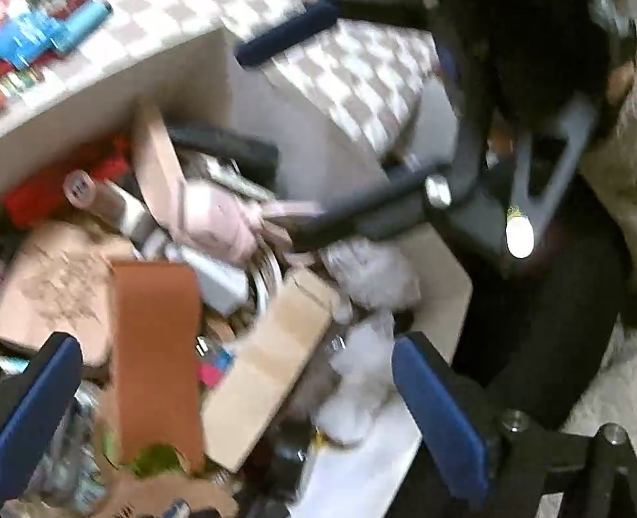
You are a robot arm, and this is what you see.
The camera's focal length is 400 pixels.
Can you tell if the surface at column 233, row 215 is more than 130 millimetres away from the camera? yep
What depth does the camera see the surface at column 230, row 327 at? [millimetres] 238 millimetres
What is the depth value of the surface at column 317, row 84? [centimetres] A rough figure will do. 43 centimetres
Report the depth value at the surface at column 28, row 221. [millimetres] 177 millimetres
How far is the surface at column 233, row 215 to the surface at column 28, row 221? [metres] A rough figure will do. 0.12 metres
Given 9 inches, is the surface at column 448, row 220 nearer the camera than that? yep
